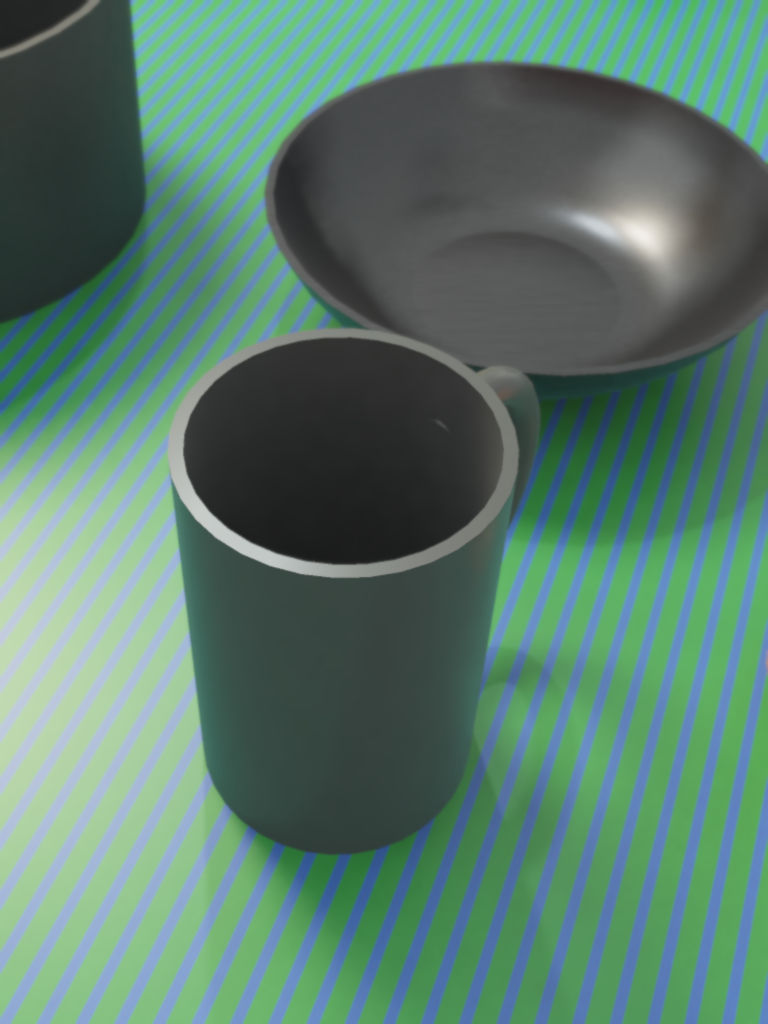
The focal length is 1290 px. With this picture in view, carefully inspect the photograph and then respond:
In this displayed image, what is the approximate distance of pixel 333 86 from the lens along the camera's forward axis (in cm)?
55.8

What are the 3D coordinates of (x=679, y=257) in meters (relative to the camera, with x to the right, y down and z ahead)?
(0.107, -0.092, 0.464)

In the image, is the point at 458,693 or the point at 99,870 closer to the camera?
the point at 458,693

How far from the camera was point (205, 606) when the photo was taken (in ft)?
0.866

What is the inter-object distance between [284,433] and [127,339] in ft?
0.533

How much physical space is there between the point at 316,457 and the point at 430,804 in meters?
0.090

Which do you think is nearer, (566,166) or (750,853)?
(750,853)

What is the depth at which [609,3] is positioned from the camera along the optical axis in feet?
2.029

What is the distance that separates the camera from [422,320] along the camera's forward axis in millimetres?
448

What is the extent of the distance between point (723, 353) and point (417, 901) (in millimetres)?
232

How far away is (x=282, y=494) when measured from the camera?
0.314 meters

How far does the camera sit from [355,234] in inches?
18.30

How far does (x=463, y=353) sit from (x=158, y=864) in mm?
204

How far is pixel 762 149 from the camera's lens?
1.765 ft

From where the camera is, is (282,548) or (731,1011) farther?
(282,548)

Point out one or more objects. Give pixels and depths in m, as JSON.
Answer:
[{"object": "mug", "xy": [344, 649], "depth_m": 0.253}]

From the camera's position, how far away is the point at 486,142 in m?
0.494

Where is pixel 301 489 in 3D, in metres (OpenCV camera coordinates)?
(-0.020, -0.006, 0.315)
